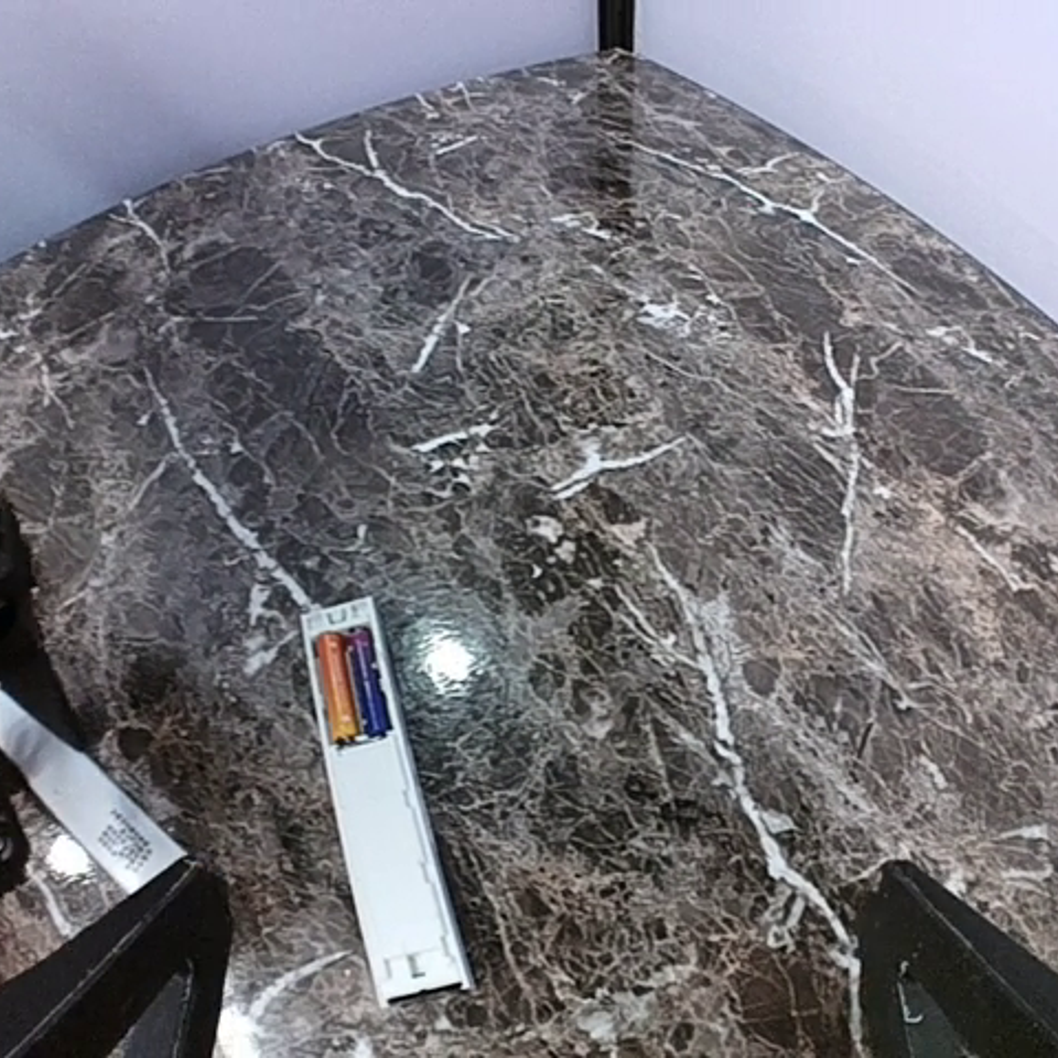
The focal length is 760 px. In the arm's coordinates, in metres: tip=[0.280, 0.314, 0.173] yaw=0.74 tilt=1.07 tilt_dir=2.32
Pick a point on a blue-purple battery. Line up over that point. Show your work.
Blue-purple battery: pixel (369, 682)
Going straight down, the gripper lands at: (559, 968)
Error right in the picture: about -0.068 m
Error up in the picture: about 0.097 m
Picture right, in the arm's axes = (cos(yaw), sin(yaw)) = (cos(0.74), sin(0.74)) = (0.738, 0.674)
Picture up, in the arm's axes = (-sin(yaw), cos(yaw)) = (-0.674, 0.738)
Move = error right * picture right + error up * picture up = -0.068 * (0.738, 0.674) + 0.097 * (-0.674, 0.738) = (-0.116, 0.026) m
Goal = tip + move = (0.280, 0.314) + (-0.116, 0.026) = (0.164, 0.340) m
Distance to move = sqrt((-0.116)^2 + 0.026^2) = 0.119 m
Already lined up (within 0.02 m)? 0.119 >= 0.02, so no
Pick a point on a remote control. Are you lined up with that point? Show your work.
Remote control: pixel (397, 873)
Going straight down, the gripper lands at: (559, 968)
Error right in the picture: about -0.052 m
Error up in the picture: about 0.028 m
Picture right, in the arm's axes = (cos(yaw), sin(yaw)) = (cos(0.74), sin(0.74)) = (0.738, 0.674)
Picture up, in the arm's axes = (-sin(yaw), cos(yaw)) = (-0.674, 0.738)
Move = error right * picture right + error up * picture up = -0.052 * (0.738, 0.674) + 0.028 * (-0.674, 0.738) = (-0.057, -0.014) m
Goal = tip + move = (0.280, 0.314) + (-0.057, -0.014) = (0.223, 0.300) m
Distance to move = sqrt((-0.057)^2 + (-0.014)^2) = 0.059 m
Lined up (within 0.02 m)? 0.059 >= 0.02, so no
